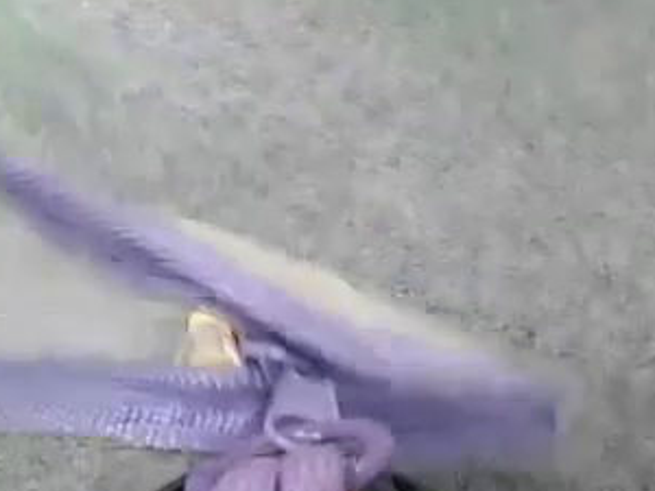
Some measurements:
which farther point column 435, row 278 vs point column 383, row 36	Point column 383, row 36.
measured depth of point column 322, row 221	39.1 cm.
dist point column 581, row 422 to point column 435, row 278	7.9 cm.
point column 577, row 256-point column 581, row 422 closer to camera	Point column 581, row 422.
